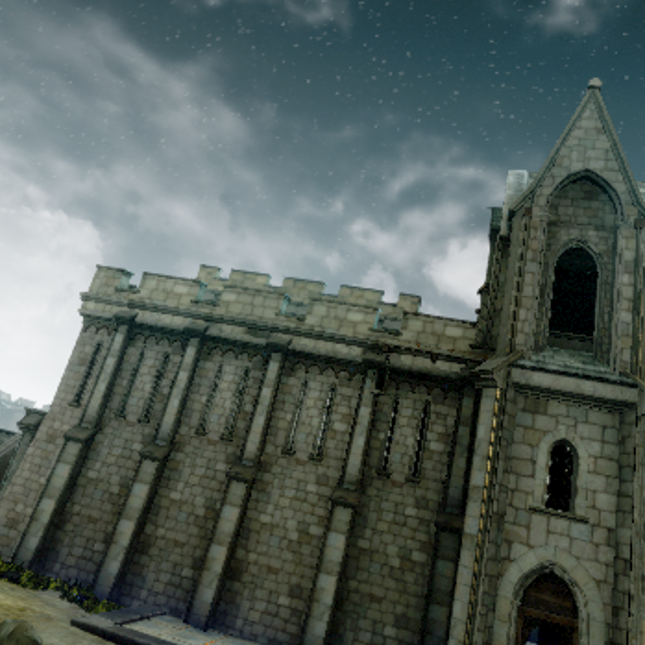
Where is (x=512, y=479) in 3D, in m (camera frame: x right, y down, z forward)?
(5.17, 4.21, 16.27)

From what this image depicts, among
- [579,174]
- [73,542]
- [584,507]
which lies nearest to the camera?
[584,507]

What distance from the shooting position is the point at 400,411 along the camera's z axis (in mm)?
19669

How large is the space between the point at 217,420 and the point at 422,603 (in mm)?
8659

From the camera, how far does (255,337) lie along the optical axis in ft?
70.1

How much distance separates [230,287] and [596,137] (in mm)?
13809

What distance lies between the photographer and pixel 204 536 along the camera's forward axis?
19389 millimetres

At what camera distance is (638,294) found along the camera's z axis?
17119 mm

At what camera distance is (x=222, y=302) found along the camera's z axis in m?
22.1

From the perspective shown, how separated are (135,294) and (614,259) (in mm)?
16998

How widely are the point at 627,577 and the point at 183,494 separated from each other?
43.1 feet

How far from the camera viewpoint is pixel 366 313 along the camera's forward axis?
20.8 meters

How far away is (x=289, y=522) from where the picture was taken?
19.1 meters

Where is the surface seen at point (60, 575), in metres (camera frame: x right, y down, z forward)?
(-8.39, 8.05, 19.74)

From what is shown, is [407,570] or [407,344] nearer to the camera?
[407,570]

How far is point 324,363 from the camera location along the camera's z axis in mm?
20717

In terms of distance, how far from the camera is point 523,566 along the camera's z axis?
611 inches

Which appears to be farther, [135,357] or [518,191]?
[518,191]

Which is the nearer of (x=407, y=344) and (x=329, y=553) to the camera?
(x=329, y=553)

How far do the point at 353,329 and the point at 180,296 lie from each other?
6.87 m

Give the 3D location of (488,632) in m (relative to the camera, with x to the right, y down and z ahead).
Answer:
(4.13, 7.63, 15.14)

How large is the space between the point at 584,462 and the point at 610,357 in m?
3.09

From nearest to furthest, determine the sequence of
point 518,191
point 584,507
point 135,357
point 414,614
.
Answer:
1. point 584,507
2. point 414,614
3. point 135,357
4. point 518,191
